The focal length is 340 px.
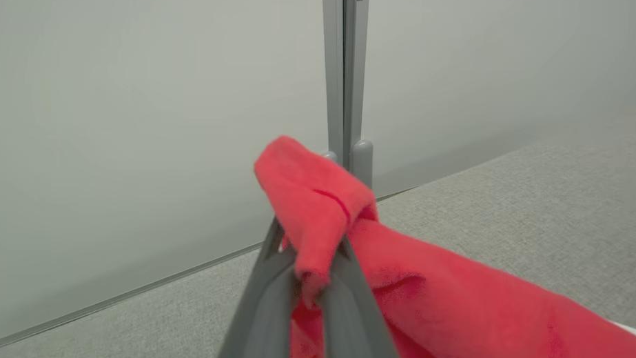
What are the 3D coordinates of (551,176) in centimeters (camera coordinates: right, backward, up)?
(23.4, -33.5, 0.2)

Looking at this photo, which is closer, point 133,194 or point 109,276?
point 133,194

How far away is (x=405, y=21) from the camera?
0.473 metres

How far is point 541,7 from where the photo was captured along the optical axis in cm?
53.9

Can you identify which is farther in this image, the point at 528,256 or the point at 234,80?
the point at 234,80

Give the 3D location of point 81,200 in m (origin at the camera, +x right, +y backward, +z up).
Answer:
(-0.330, -0.458, -0.030)

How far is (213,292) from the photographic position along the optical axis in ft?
0.885

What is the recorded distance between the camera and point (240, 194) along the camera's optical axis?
545mm

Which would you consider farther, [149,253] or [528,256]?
[149,253]

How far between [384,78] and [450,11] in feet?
0.428

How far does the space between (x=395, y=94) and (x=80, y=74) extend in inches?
16.89

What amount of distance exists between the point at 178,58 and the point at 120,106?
0.093m

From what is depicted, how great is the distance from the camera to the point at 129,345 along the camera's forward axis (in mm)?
238

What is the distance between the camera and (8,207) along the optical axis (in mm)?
424

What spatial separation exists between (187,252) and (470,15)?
1.951 ft

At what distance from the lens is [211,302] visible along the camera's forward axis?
0.858 ft

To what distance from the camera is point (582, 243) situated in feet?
0.862
